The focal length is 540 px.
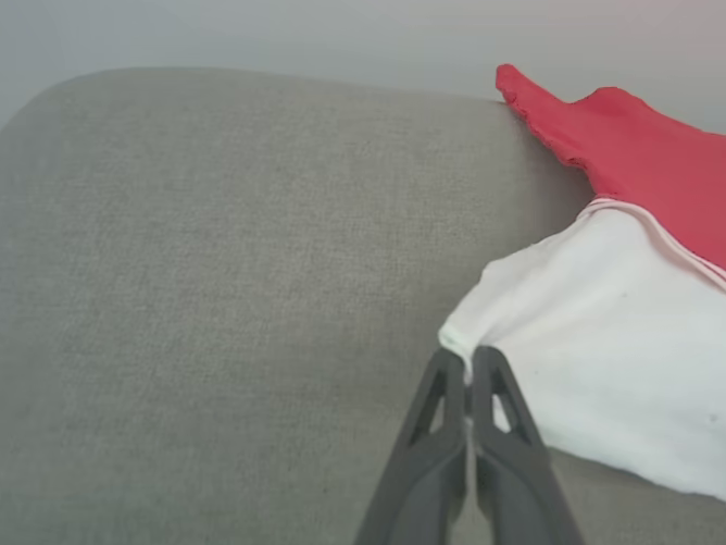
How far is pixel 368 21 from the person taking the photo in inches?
21.33

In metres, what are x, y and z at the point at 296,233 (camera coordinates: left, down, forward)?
(0.036, -0.022, 0.316)

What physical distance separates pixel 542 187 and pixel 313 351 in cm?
18.4

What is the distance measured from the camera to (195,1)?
1.839 ft

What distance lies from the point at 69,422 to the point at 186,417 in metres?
0.052

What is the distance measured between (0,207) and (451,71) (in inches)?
16.48

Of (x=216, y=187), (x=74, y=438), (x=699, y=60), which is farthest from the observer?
(x=699, y=60)

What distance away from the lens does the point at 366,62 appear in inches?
22.78

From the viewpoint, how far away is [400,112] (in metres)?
0.386

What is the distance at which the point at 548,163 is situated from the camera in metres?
0.349

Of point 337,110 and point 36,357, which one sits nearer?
point 36,357

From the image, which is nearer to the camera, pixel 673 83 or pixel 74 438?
pixel 74 438

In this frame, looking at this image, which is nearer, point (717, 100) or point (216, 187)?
point (216, 187)

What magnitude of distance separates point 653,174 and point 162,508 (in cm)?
33.9

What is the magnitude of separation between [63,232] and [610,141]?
13.86 inches

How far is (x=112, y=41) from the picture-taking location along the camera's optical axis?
613 millimetres

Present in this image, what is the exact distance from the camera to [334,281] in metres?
0.294

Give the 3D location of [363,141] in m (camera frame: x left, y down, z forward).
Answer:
(-0.002, -0.089, 0.366)

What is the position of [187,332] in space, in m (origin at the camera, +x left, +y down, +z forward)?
(0.084, 0.030, 0.281)

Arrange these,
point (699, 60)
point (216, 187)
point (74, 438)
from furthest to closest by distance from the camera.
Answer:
point (699, 60), point (216, 187), point (74, 438)

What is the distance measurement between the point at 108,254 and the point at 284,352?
0.121 m

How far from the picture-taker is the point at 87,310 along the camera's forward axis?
11.68 inches

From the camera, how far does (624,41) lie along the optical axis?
19.94 inches
